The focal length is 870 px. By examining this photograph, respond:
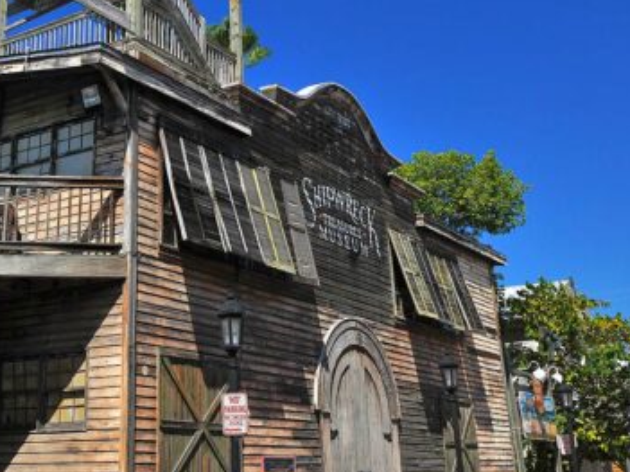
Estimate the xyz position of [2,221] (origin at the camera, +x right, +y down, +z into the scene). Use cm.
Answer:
(-422, -20, 1133)

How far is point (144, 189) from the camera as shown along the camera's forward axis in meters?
12.3

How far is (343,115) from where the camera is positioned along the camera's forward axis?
19.2 metres

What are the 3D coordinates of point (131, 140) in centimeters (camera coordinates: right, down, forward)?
(-262, -137, 1227)

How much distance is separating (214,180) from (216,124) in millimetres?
1242

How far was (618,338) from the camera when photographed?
29033 millimetres

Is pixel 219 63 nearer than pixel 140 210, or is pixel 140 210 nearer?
pixel 140 210

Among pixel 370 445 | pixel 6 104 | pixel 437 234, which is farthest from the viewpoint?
pixel 437 234

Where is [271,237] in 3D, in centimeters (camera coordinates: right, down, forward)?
(-72, 3, 1447)

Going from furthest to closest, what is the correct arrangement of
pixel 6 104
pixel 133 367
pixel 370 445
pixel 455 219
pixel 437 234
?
pixel 455 219
pixel 437 234
pixel 370 445
pixel 6 104
pixel 133 367

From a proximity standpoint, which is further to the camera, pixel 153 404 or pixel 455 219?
pixel 455 219

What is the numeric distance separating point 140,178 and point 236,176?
93.2 inches

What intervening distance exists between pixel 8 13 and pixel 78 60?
6279 mm

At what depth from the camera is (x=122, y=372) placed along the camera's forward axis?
439 inches

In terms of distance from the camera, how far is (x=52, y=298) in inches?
475

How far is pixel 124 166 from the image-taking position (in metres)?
12.2

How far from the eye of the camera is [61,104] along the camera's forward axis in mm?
13111

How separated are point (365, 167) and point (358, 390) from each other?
523cm

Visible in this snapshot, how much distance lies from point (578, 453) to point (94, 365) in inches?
756

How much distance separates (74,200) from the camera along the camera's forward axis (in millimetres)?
12430

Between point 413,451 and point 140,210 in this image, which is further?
point 413,451

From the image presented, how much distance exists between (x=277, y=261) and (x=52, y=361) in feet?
13.5

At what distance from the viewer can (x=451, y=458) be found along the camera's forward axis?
65.3 ft
